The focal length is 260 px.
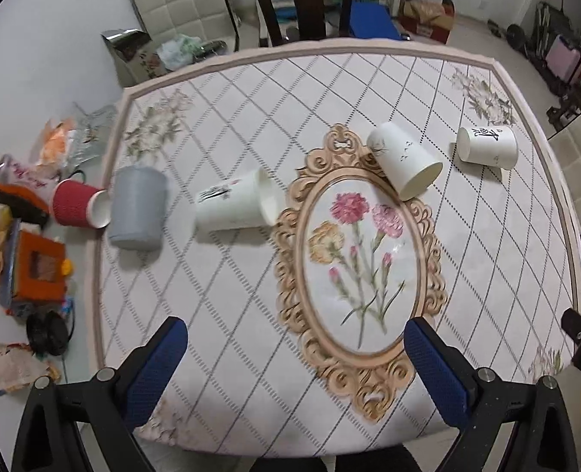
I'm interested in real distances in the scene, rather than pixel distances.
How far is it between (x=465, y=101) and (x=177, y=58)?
3.328 feet

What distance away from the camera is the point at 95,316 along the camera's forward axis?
349mm

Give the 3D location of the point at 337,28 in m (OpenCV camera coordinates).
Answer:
(0.261, -1.185, 1.138)

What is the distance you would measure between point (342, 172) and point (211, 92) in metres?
0.29

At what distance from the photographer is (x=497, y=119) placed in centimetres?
36.3

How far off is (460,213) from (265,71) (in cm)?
42.0

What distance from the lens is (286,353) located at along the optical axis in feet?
1.01

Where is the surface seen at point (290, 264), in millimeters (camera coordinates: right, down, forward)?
(1, 37, 337)

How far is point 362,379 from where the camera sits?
0.29 m

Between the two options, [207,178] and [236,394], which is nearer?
[236,394]

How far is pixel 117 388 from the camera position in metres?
0.06

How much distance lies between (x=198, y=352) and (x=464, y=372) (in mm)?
331

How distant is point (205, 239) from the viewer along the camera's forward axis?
35.8 cm

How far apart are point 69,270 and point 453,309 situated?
0.65 m

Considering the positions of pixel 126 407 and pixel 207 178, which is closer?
pixel 126 407

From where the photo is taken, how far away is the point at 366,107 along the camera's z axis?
0.39 m

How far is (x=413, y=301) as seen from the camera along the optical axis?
30.7 cm

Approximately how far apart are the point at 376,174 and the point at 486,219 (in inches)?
7.47

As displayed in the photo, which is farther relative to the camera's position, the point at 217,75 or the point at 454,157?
the point at 217,75

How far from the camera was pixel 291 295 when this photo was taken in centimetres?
32.7

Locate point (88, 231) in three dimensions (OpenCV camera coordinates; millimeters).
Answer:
(-379, -11, 389)

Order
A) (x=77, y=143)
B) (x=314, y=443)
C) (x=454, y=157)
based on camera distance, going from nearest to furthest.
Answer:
(x=314, y=443) → (x=454, y=157) → (x=77, y=143)

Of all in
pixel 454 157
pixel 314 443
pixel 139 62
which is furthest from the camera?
pixel 139 62
